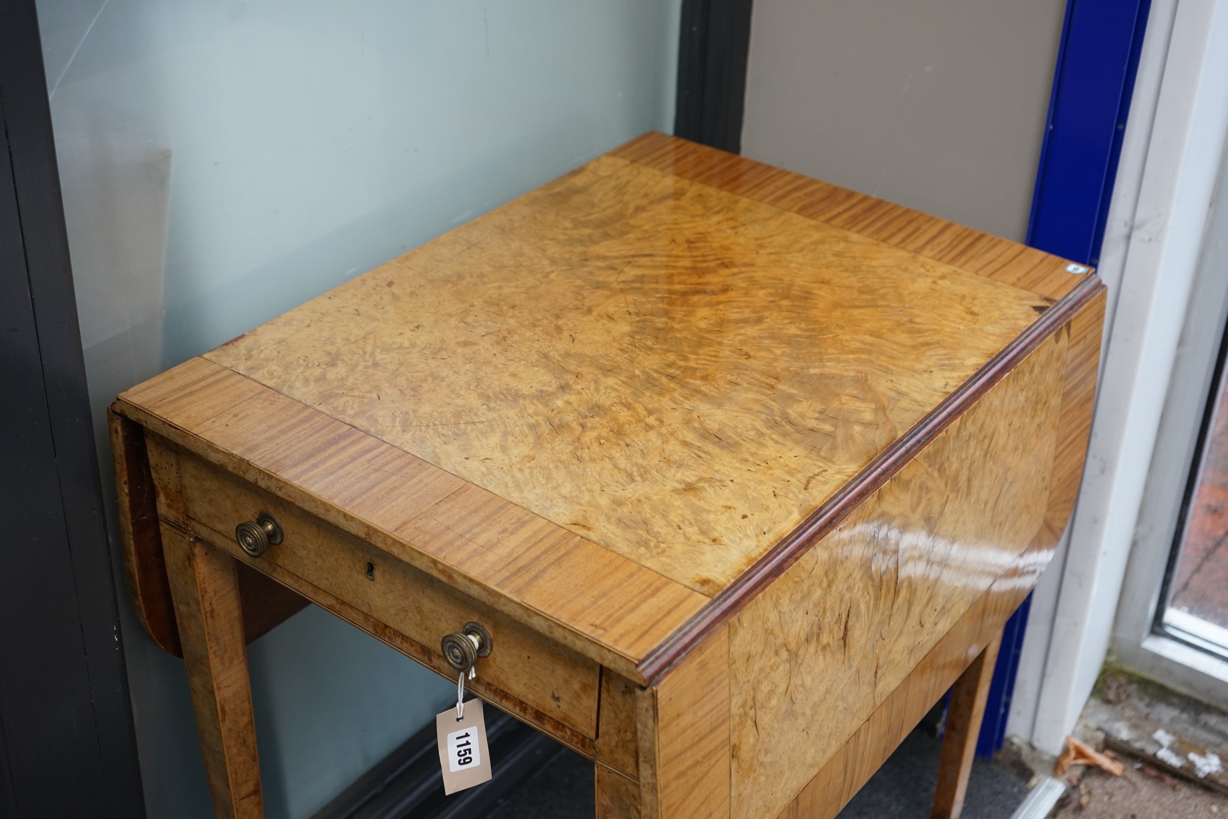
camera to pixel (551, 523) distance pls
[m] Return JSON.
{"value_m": 1.44}
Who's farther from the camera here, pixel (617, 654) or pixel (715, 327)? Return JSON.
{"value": "pixel (715, 327)"}
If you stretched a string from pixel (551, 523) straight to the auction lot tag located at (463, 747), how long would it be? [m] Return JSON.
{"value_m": 0.21}
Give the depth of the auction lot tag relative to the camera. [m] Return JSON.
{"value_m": 1.51}
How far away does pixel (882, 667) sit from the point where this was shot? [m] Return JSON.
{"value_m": 1.60}
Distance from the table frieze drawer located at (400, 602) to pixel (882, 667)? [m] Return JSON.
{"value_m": 0.42}
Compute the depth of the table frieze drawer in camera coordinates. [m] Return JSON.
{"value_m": 1.49}
